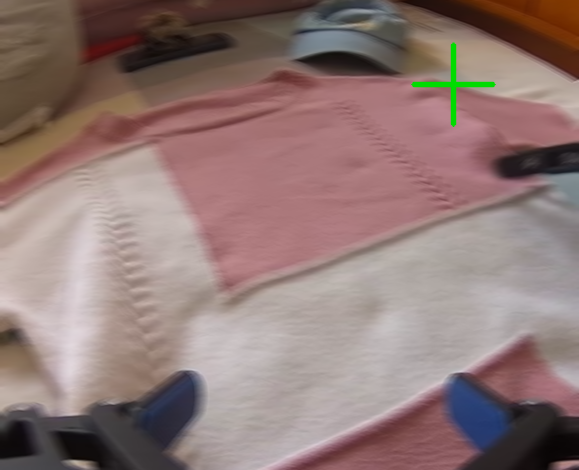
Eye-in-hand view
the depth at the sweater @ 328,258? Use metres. 0.246 meters
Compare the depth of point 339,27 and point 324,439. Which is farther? point 339,27
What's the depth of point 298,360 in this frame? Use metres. 0.196 meters
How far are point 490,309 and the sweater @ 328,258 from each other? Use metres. 0.100 meters
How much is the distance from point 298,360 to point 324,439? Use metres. 0.043 meters
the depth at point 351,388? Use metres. 0.184 meters
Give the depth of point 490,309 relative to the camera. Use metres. 0.218 meters
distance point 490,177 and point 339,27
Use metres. 0.333 meters
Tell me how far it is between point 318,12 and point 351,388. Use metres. 0.588 meters
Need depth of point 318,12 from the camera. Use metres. 0.594 meters
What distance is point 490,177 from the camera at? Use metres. 0.314 meters
